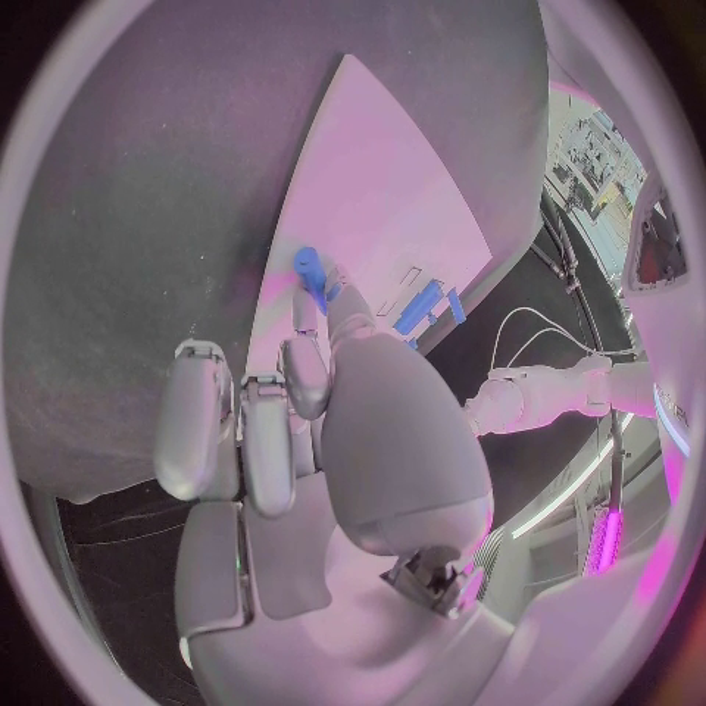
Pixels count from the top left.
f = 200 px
### Distance between the spot at pixel (246, 311) and the spot at pixel (503, 283) please
A: 80 mm
B: 829 mm
C: 380 mm
D: 174 mm
B

### What depth would a depth sensor at the camera report for the spot at pixel (172, 314)?
A: 50 mm
B: 85 mm
B

### More than 400 mm between the camera and the spot at pixel (503, 283)?
A: No
B: Yes
B

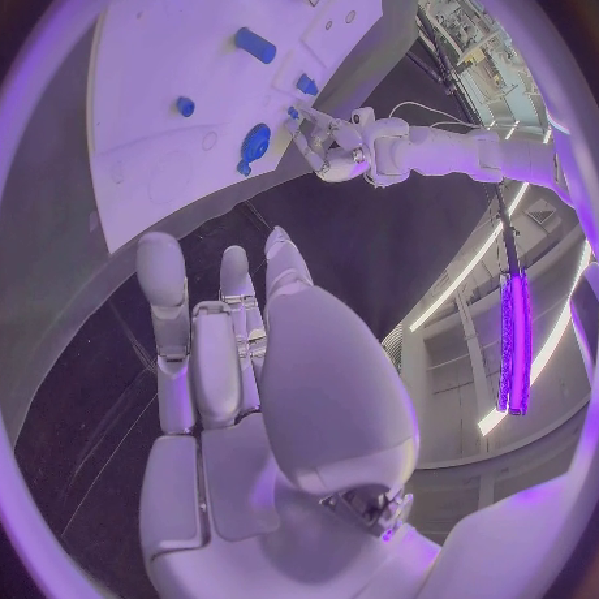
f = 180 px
### Distance between the spot at pixel (149, 427) and the spot at pixel (436, 392) please
A: 7048 mm
B: 1529 mm
C: 15130 mm
D: 3283 mm
D

### What depth would a depth sensor at the camera report for the spot at pixel (142, 344)?
A: 872 mm
B: 529 mm
B

### More than 1000 mm between the camera and the spot at pixel (149, 427)?
A: Yes
B: No
B

